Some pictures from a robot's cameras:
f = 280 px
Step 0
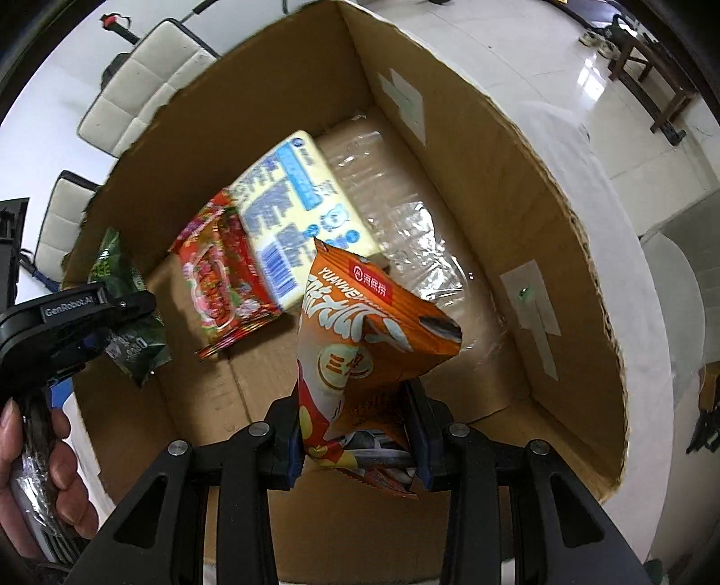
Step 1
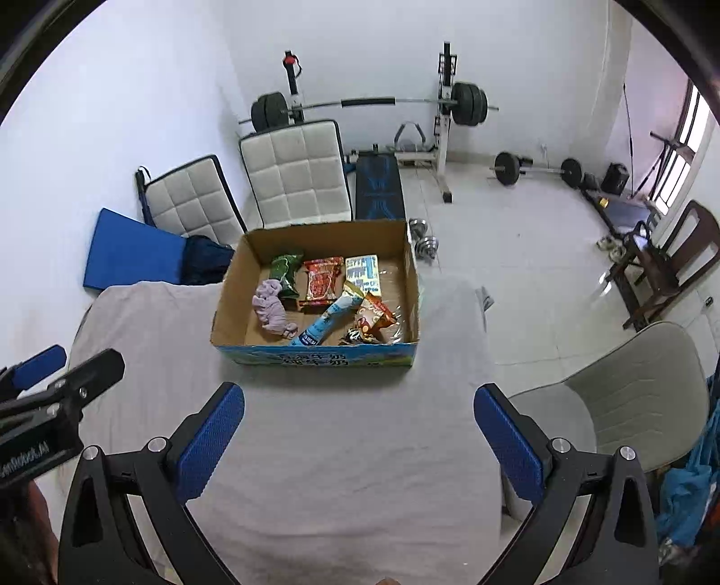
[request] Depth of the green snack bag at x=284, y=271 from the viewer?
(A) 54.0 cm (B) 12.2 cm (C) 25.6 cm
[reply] (A) 54.0 cm
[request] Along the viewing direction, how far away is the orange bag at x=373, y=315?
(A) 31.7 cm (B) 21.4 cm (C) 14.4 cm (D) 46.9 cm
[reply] (D) 46.9 cm
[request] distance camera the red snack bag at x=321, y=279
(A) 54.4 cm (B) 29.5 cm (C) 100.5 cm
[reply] (A) 54.4 cm
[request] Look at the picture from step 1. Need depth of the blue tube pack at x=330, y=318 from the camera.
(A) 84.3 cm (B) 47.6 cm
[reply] (B) 47.6 cm
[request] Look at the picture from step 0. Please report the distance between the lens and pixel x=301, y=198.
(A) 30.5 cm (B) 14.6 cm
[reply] (B) 14.6 cm
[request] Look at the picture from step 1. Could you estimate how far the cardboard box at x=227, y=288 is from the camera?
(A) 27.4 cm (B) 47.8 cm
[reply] (B) 47.8 cm
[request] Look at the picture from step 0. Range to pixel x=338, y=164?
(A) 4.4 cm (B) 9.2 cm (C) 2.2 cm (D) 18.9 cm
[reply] (D) 18.9 cm
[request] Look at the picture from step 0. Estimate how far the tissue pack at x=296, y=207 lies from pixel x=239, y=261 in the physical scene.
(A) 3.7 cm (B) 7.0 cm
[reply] (B) 7.0 cm
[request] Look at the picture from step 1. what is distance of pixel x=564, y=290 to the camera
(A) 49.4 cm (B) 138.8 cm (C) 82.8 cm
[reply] (B) 138.8 cm
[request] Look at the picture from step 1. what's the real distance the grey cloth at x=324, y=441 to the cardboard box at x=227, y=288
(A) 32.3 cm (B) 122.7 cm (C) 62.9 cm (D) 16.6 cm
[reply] (A) 32.3 cm
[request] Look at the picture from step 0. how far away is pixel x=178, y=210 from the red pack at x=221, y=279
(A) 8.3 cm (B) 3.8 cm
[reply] (A) 8.3 cm
